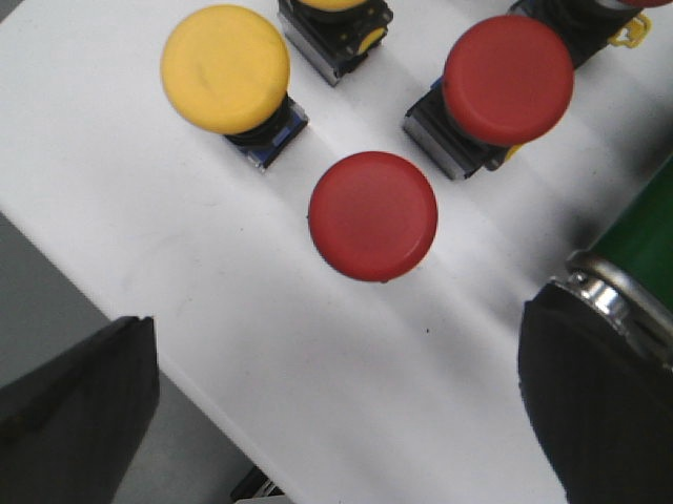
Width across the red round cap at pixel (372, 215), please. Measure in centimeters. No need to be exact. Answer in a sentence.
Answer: The red round cap at pixel (372, 215) is approximately 4 cm in width.
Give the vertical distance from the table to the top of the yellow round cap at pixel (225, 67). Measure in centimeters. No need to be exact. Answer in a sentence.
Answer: Measured up from the table, the highest point of the yellow round cap at pixel (225, 67) is at 7 cm.
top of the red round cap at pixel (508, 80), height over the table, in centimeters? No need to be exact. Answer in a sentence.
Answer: The top of the red round cap at pixel (508, 80) is 7 cm above the table.
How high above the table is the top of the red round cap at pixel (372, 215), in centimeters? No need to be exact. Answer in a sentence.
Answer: Measured up from the table, the highest point of the red round cap at pixel (372, 215) is at 8 cm.
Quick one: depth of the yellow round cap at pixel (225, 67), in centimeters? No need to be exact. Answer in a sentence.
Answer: The camera sees the yellow round cap at pixel (225, 67) at a depth of 15 cm.
